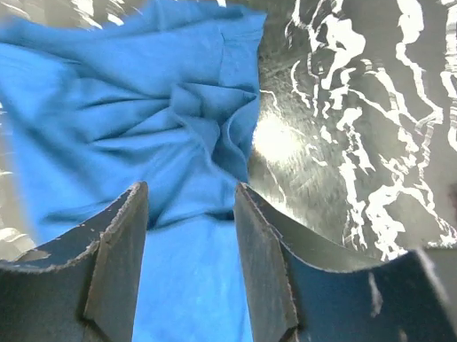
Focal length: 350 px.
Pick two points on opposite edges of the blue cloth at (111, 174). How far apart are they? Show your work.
Actual size: about 22.4 cm
Edges: (16, 171), (247, 179)
Size in the image = sqrt((247 - 16)^2 + (179 - 171)^2) = 231 px
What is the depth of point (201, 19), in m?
0.297
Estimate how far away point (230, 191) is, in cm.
30.2
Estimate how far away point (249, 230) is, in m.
0.108
